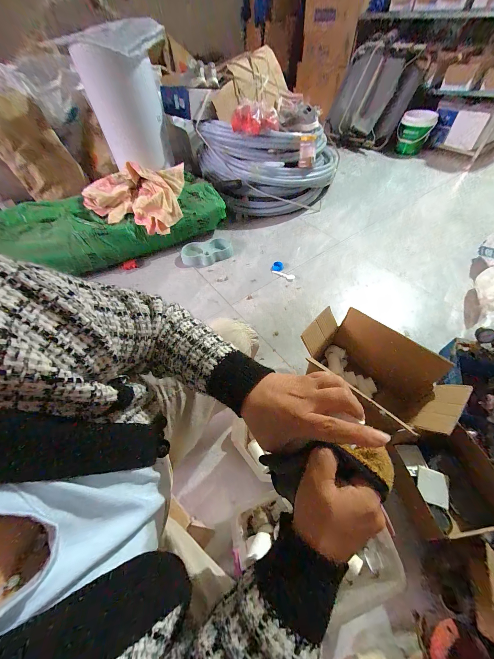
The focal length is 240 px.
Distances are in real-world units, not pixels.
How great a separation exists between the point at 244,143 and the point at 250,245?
0.570 metres

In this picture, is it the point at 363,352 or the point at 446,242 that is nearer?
the point at 363,352

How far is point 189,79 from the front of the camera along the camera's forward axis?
1.545 meters

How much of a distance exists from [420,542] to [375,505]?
2.410 ft

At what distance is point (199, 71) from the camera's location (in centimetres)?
139.0

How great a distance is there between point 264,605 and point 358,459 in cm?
14.1

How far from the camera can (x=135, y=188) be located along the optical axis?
4.135 feet

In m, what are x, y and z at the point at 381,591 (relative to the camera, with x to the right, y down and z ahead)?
(0.277, 0.541, 0.493)

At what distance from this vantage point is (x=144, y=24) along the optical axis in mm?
987

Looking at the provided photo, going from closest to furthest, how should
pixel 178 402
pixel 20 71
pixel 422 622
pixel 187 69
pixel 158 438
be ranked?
1. pixel 158 438
2. pixel 178 402
3. pixel 422 622
4. pixel 20 71
5. pixel 187 69

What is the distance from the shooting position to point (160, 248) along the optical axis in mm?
1340

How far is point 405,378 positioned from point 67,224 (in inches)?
63.34

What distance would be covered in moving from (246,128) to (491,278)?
1.497 m

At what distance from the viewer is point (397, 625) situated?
1.919 ft

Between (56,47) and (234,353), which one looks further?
(56,47)

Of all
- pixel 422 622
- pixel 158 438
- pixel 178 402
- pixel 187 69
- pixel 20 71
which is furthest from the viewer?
pixel 187 69

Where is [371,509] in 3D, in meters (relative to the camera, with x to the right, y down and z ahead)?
(0.108, 0.156, 0.208)

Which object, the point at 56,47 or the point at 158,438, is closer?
the point at 158,438

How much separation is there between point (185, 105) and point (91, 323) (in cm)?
173.4

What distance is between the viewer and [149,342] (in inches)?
12.25

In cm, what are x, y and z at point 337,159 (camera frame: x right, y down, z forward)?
(76.4, -143.0, 200.8)

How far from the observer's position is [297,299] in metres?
1.210

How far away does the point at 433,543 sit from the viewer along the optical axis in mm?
651
